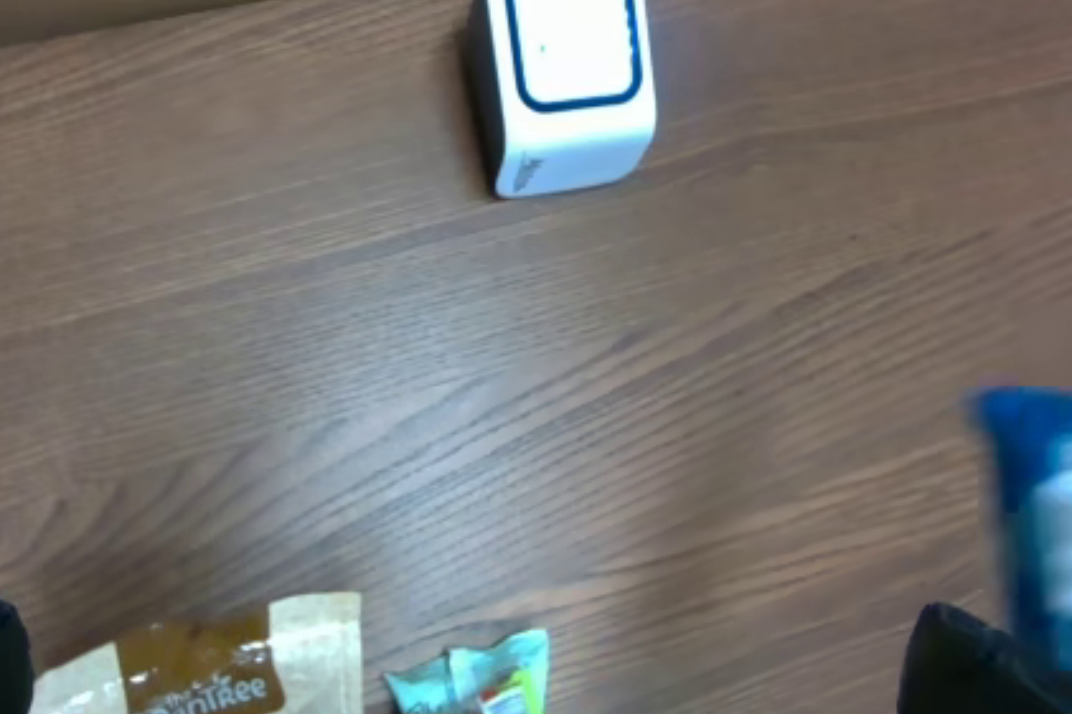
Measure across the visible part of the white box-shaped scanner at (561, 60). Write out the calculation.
True size ≈ 9.8 cm
Edges: (471, 71), (647, 50)
Size in the image = √((647 − 471)² + (71 − 50)²) = 177 px
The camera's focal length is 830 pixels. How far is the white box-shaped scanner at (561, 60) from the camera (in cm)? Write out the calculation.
Depth = focal length × true size ÷ size in the image = 830 × 9.8 ÷ 177 = 46.0 cm
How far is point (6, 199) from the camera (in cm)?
44.7
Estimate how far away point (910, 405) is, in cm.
51.6
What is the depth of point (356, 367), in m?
0.46
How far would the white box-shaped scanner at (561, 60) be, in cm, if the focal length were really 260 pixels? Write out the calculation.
Depth = focal length × true size ÷ size in the image = 260 × 9.8 ÷ 177 = 14.4 cm
